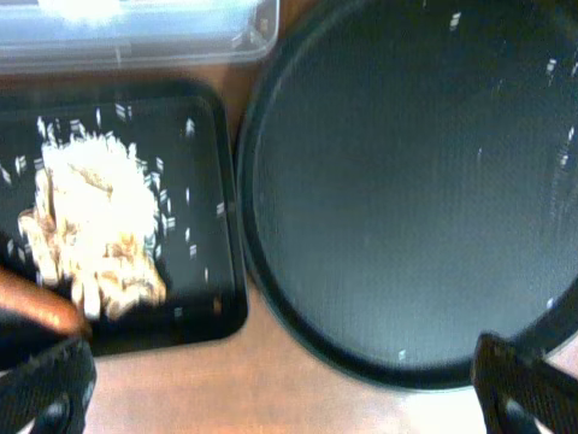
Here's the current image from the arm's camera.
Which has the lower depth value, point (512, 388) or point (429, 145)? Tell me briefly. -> Should be point (512, 388).
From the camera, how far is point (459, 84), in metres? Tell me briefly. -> 0.318 m, roughly.
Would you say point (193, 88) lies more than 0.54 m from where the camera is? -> no
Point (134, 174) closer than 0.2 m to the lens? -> no
